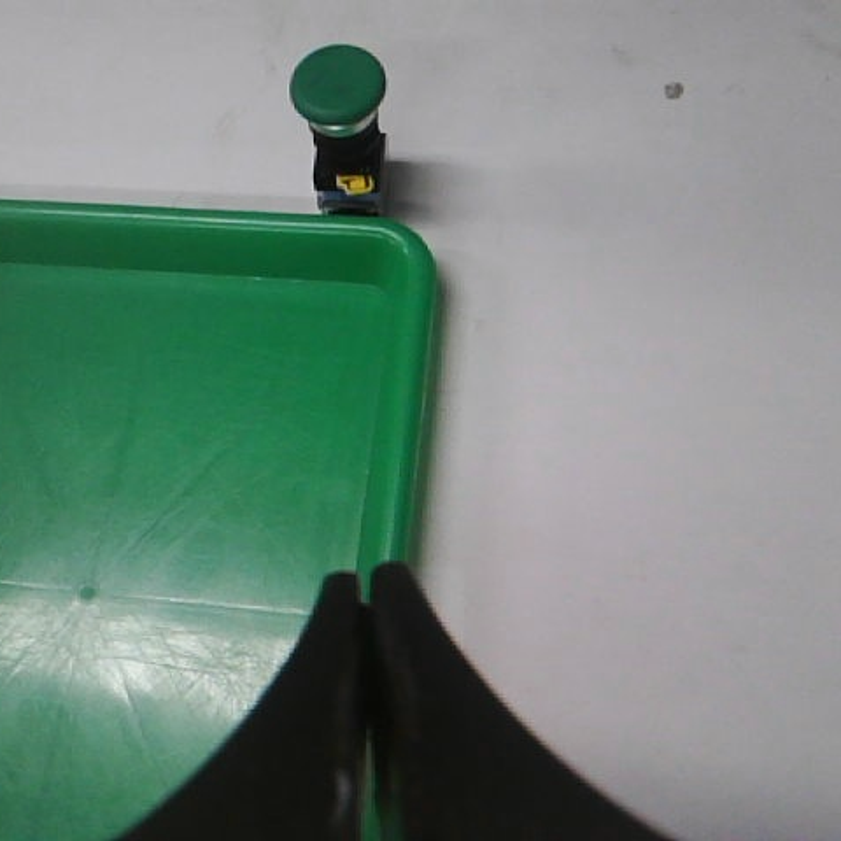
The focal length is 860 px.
[request] How far does the hand need to go straight ahead to be even with the green button?
[reply] 264 mm.
[request] Determine the vertical component, in the gripper camera image, of the green button's offset from the gripper's pointing line.
[reply] 66 mm up.
[request] L/R offset to the green button from the tips?
[reply] 14 mm left.
